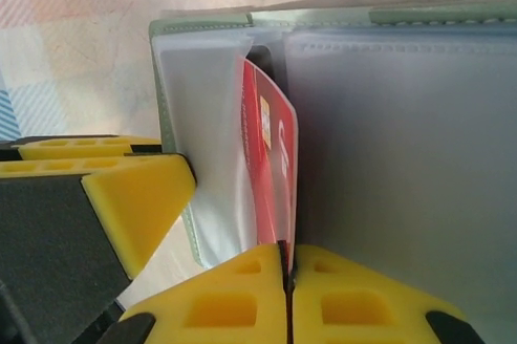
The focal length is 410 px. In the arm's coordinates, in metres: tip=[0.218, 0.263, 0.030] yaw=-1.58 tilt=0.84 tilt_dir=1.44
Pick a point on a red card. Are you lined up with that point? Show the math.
Red card: pixel (267, 111)
Where the gripper would land if lowered straight down: (349, 228)
Offset right in the picture: about -0.015 m
Offset up in the picture: about 0.031 m
Picture right, in the arm's axes = (cos(yaw), sin(yaw)) = (cos(-1.58), sin(-1.58)) = (-0.009, -1.000)
Picture up, in the arm's axes = (-sin(yaw), cos(yaw)) = (1.000, -0.009)
Move = offset right * picture right + offset up * picture up = -0.015 * (-0.009, -1.000) + 0.031 * (1.000, -0.009) = (0.031, 0.015) m
New position = tip + move = (0.218, 0.263) + (0.031, 0.015) = (0.249, 0.278) m
Length of the move = sqrt(0.031^2 + 0.015^2) = 0.034 m
Lined up (within 0.02 m)? 0.034 >= 0.02, so no
